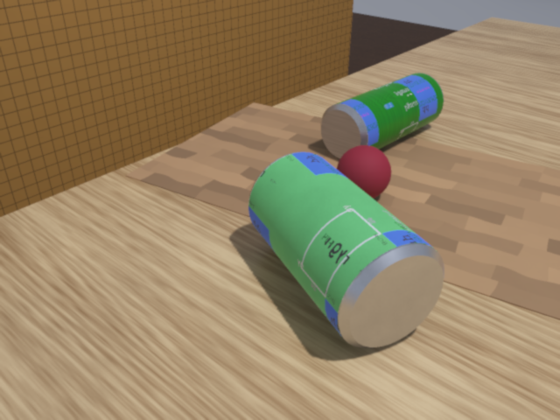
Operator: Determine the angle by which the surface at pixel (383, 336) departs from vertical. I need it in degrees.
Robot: about 0°
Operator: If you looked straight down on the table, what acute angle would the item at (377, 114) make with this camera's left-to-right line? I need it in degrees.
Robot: about 45°
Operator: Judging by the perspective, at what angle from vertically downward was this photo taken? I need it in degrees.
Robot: about 58°
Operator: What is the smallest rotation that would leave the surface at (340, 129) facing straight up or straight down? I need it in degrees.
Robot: about 90°
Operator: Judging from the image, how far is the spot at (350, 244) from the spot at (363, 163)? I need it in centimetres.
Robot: about 14 cm
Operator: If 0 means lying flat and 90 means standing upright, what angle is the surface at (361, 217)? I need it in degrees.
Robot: about 5°
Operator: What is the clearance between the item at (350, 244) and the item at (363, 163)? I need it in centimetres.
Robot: about 3 cm
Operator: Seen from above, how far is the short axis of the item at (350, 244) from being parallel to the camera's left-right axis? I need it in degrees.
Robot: about 26°
